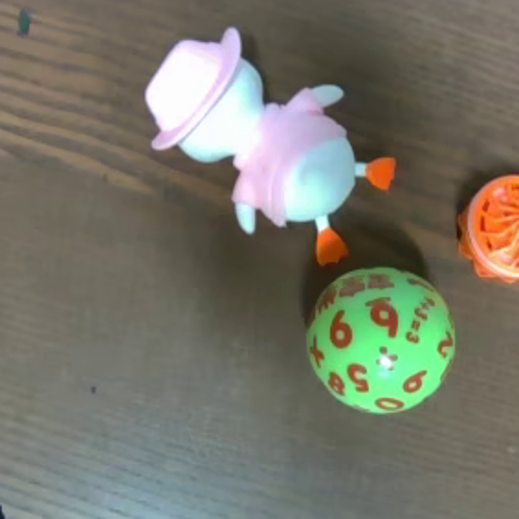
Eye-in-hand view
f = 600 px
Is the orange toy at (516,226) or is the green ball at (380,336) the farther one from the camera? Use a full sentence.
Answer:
Comparing how far the orange toy at (516,226) and the green ball at (380,336) are from the camera, the farther is the orange toy.
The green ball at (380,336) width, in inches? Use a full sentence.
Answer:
The true width of the green ball at (380,336) is 2.5 in.
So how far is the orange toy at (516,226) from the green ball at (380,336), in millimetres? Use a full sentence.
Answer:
The distance of the orange toy at (516,226) from the green ball at (380,336) is about 107 mm.
